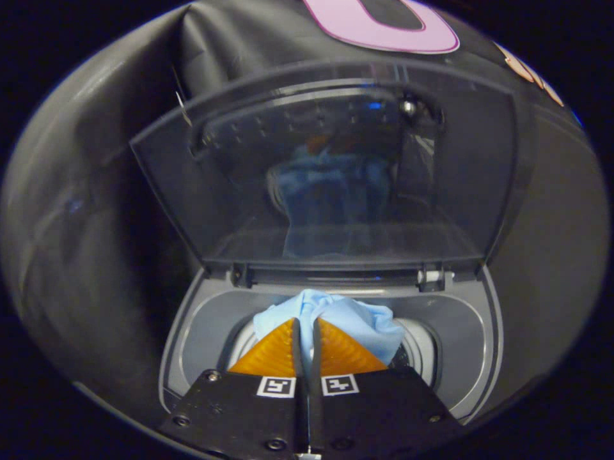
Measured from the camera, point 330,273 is 24.4 cm away.
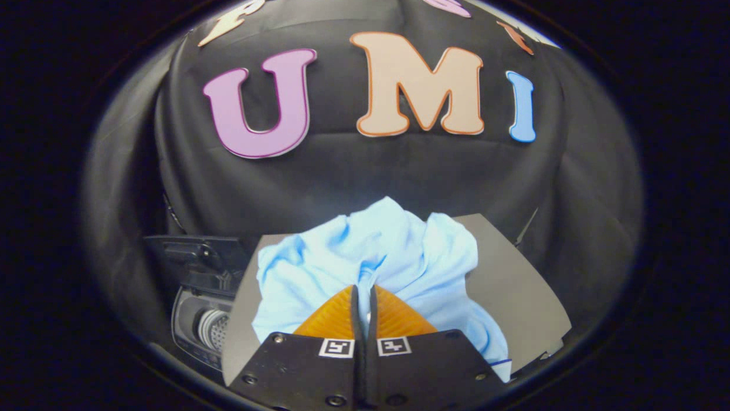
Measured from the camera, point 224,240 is 27.2 cm away.
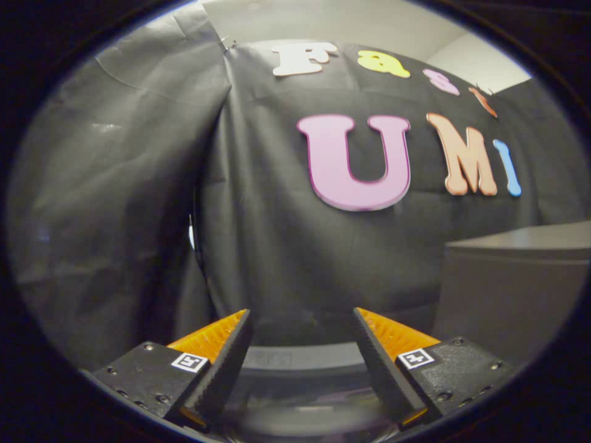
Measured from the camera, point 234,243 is 37.0 cm away.
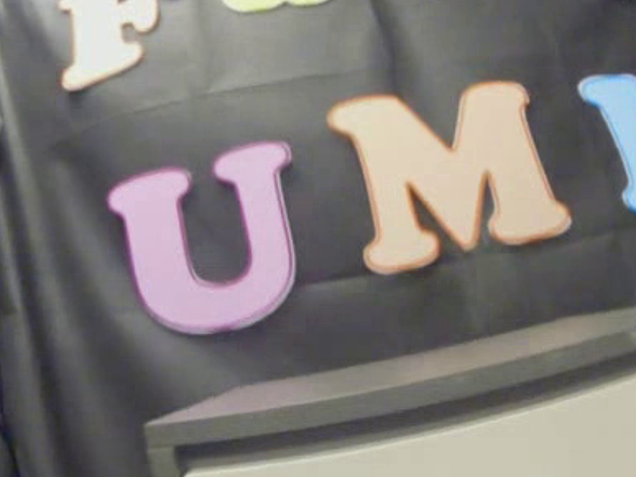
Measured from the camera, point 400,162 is 80.7 cm away.
